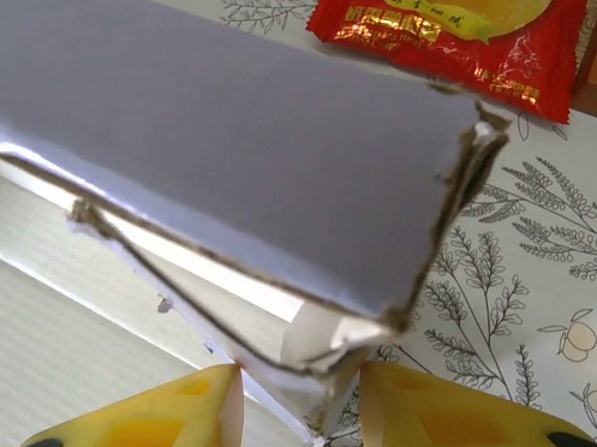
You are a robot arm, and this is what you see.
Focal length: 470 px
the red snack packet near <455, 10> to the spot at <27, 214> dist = 0.19 metres
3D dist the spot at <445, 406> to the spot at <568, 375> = 0.11 metres
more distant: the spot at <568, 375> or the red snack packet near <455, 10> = the red snack packet near <455, 10>
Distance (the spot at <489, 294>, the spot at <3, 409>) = 0.18 metres
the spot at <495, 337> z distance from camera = 0.16 metres
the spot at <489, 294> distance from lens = 0.17 metres
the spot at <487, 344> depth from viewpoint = 0.16 metres
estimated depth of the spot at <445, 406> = 0.07 metres
